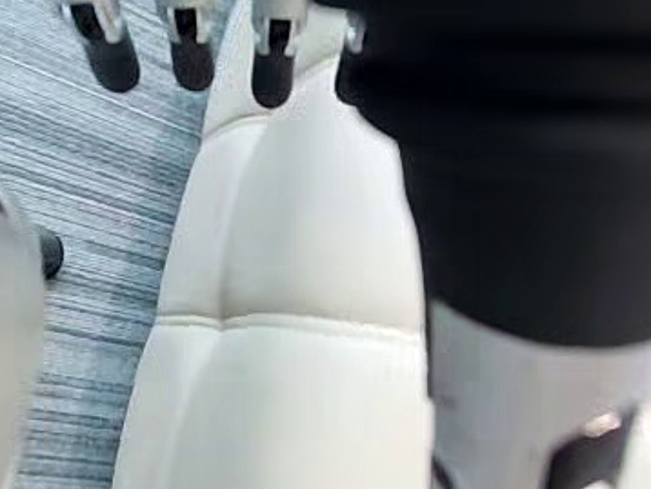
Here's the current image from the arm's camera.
1. The spot at pixel (148, 213) or the spot at pixel (384, 0), which one's closer?
A. the spot at pixel (384, 0)
B. the spot at pixel (148, 213)
A
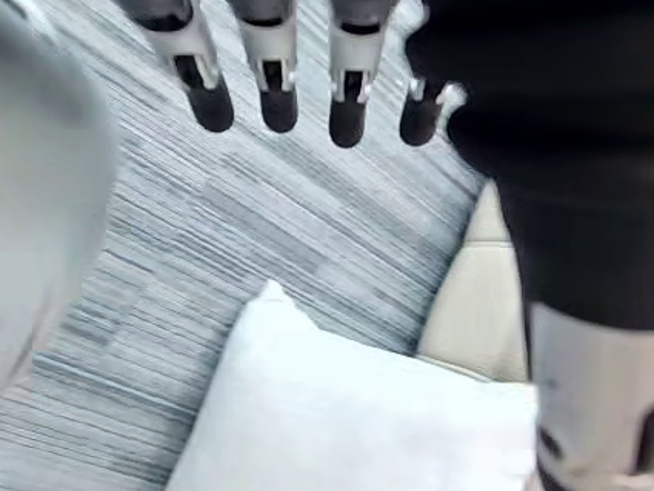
2. The spot at pixel (46, 233) or the spot at pixel (240, 105), which one's closer?
A. the spot at pixel (240, 105)
B. the spot at pixel (46, 233)
B
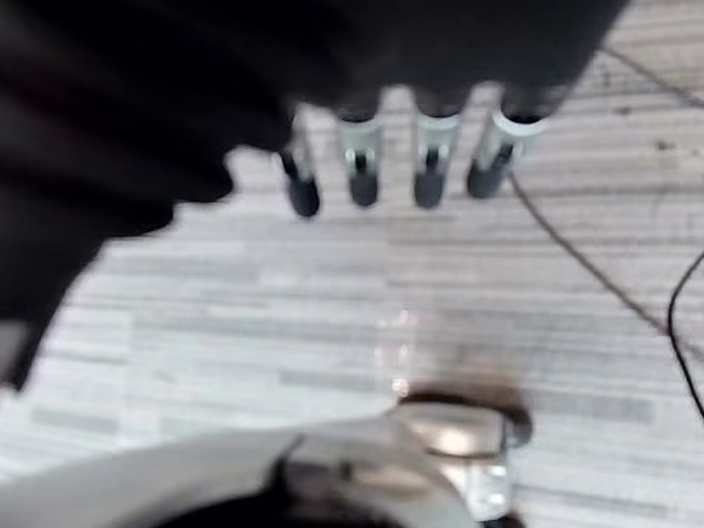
3. The spot at pixel (375, 275) or the spot at pixel (282, 70), which one's closer?
A. the spot at pixel (282, 70)
B. the spot at pixel (375, 275)
A
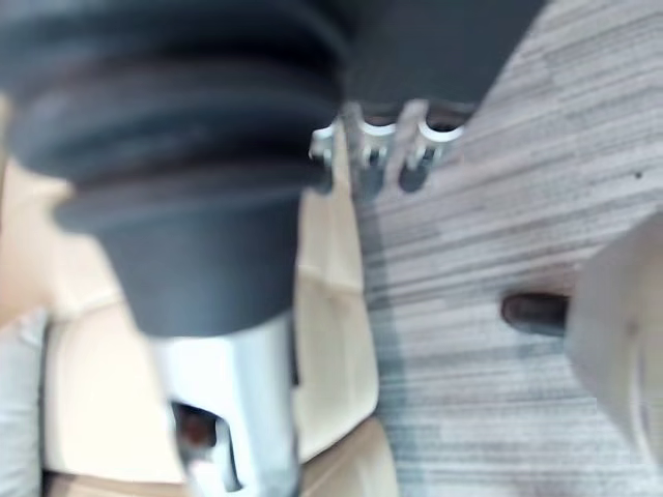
4. The spot at pixel (549, 364) or the spot at pixel (210, 385), which one's closer?
A. the spot at pixel (549, 364)
B. the spot at pixel (210, 385)
B
